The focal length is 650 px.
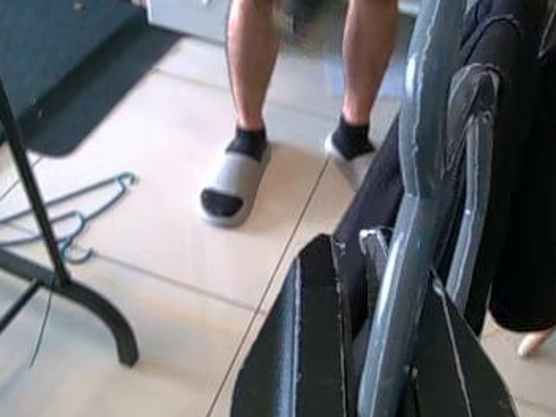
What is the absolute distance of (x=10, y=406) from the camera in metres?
0.96

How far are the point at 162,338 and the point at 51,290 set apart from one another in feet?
0.61

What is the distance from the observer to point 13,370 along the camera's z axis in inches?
39.42

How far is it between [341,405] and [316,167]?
1.34 meters

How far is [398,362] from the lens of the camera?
0.232 feet

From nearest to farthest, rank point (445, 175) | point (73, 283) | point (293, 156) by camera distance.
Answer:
point (445, 175) < point (73, 283) < point (293, 156)

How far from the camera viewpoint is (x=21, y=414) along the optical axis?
0.96 meters

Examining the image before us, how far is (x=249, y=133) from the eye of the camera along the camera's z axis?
1.34 metres

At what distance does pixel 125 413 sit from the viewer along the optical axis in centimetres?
96.0

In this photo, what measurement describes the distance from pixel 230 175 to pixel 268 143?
7.72 inches

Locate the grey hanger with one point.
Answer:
(434, 103)

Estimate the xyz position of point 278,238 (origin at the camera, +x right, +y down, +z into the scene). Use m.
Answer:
(0.001, 0.054, 1.228)

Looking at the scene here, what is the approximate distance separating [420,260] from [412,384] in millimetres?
13

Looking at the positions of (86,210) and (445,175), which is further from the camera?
(86,210)

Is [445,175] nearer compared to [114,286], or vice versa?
[445,175]

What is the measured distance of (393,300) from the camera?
0.07 metres

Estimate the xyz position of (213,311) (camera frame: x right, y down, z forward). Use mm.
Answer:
(-107, 169, 1096)

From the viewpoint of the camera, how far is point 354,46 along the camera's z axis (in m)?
1.21
